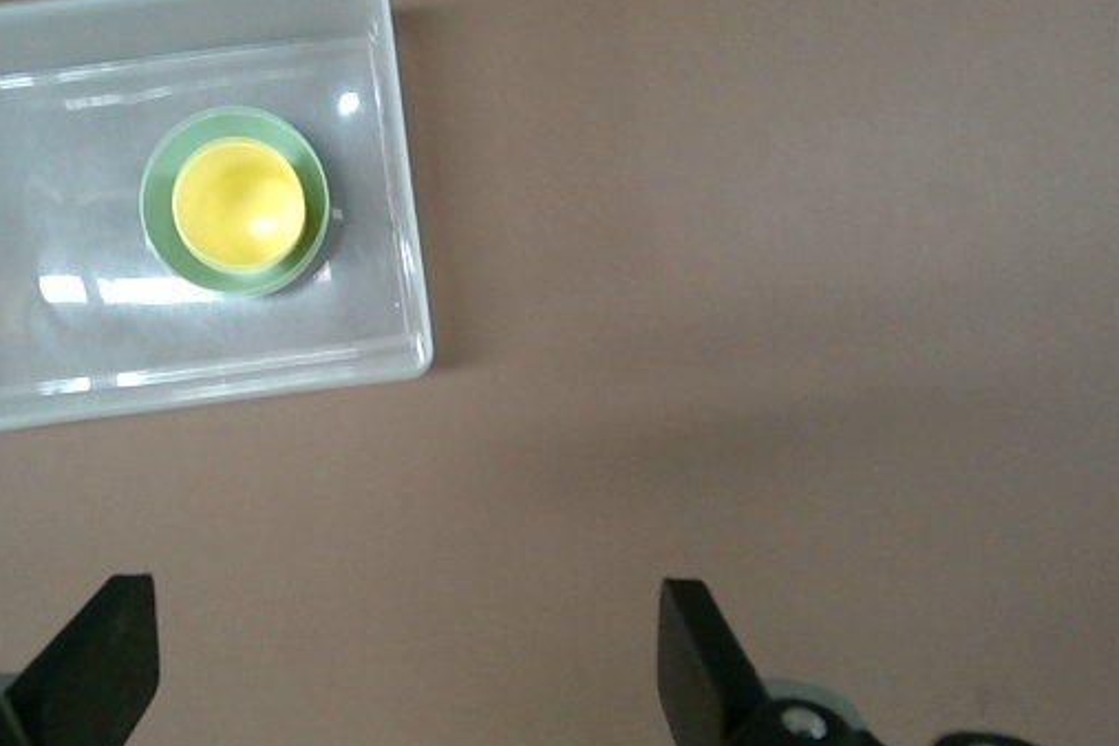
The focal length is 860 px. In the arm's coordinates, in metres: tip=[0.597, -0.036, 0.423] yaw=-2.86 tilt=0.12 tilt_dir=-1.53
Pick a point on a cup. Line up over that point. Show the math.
Cup: pixel (235, 199)
Spot straight below the gripper: (431, 417)
Gap right in the image ≈ -0.123 m
Gap up in the image ≈ 0.146 m
Image right, in the arm's axes = (cos(yaw), sin(yaw)) = (cos(-2.86), sin(-2.86)) = (-0.961, -0.278)
Image up, in the arm's axes = (-sin(yaw), cos(yaw)) = (0.278, -0.961)
Move = gap right · image right + gap up · image up = -0.123 · (-0.961, -0.278) + 0.146 · (0.278, -0.961) = (0.159, -0.106) m
Target = tip + move = (0.597, -0.036) + (0.159, -0.106) = (0.756, -0.142) m
Distance to move = √(0.159² + (-0.106)²) = 0.191 m
Lined up before moving (within 0.02 m)? 0.191 ≥ 0.02, so no
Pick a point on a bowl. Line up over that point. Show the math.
Bowl: pixel (312, 241)
Spot straight below the gripper: (431, 417)
Gap right in the image ≈ -0.075 m
Gap up in the image ≈ 0.119 m
Image right, in the arm's axes = (cos(yaw), sin(yaw)) = (cos(-2.86), sin(-2.86)) = (-0.961, -0.278)
Image up, in the arm's axes = (-sin(yaw), cos(yaw)) = (0.278, -0.961)
Move = gap right · image right + gap up · image up = -0.075 · (-0.961, -0.278) + 0.119 · (0.278, -0.961) = (0.105, -0.094) m
Target = tip + move = (0.597, -0.036) + (0.105, -0.094) = (0.702, -0.130) m
Distance to move = √(0.105² + (-0.094)²) = 0.141 m
Lined up before moving (within 0.02 m)? 0.141 ≥ 0.02, so no
